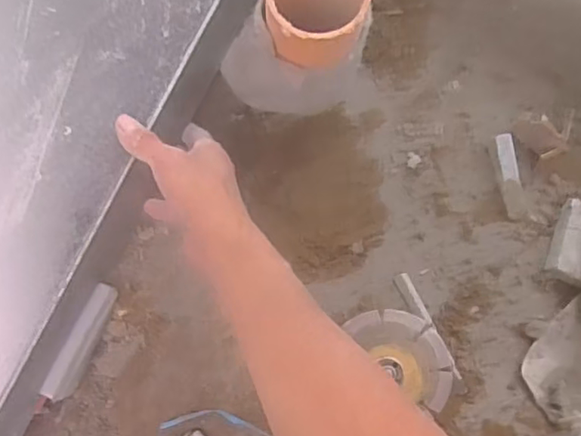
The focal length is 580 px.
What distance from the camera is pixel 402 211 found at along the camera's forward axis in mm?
617

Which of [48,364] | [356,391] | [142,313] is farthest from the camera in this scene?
[142,313]

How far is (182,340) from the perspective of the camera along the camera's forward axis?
0.587 metres

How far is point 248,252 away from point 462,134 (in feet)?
1.032

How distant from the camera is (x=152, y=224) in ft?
1.940

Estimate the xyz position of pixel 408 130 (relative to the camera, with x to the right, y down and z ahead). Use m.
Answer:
(0.123, -0.088, 0.629)

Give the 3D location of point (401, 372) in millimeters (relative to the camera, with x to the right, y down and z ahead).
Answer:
(94, 132, 480)

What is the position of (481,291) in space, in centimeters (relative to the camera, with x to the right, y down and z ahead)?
(19.8, 7.8, 59.7)

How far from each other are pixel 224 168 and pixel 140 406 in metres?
0.274

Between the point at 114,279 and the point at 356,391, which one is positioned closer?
the point at 356,391

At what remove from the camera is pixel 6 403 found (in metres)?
0.471

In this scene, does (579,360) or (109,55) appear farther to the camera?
(579,360)

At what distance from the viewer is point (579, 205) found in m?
0.605

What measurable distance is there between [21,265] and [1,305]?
36mm

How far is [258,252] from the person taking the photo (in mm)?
427

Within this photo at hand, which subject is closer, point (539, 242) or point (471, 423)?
point (471, 423)

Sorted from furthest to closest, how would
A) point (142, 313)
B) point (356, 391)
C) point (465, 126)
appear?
point (465, 126), point (142, 313), point (356, 391)

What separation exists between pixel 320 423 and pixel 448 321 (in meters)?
0.290

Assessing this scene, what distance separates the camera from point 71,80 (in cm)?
51.5

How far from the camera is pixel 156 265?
23.11 inches

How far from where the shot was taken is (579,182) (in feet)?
2.090

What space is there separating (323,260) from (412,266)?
0.092 m

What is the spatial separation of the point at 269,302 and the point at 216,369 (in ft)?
0.719
